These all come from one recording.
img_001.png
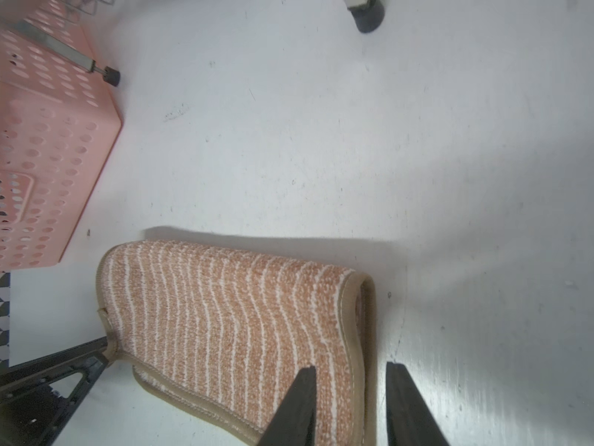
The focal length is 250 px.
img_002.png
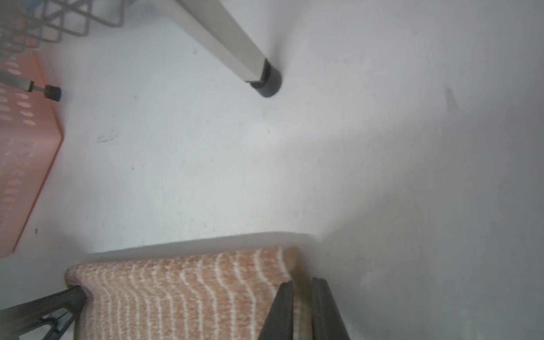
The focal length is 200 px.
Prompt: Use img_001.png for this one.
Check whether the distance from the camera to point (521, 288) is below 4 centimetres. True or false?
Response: False

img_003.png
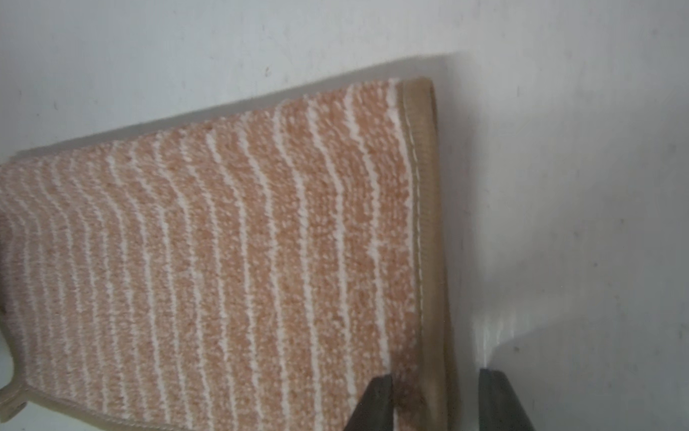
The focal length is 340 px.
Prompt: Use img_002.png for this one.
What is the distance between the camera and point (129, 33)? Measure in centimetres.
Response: 19.1 centimetres

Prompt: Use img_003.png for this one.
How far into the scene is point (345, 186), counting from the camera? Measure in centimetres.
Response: 9.8 centimetres

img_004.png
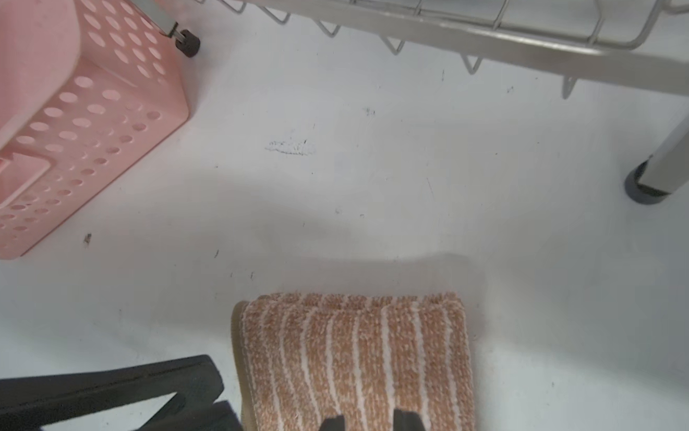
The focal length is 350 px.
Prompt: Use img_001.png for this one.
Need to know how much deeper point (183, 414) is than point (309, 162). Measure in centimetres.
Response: 5.5 centimetres

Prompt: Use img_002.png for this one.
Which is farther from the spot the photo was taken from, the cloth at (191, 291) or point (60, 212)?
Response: Point (60, 212)

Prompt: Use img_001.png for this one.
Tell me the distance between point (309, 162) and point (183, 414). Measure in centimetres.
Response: 21.5 centimetres

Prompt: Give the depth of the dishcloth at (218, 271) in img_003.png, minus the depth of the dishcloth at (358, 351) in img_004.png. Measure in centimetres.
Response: -2.3 centimetres

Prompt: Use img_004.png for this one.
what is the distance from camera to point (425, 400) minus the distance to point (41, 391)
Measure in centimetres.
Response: 4.7 centimetres

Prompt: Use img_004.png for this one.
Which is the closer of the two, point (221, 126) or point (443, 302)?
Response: Point (443, 302)

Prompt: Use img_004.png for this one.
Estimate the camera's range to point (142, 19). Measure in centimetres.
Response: 24.4 centimetres

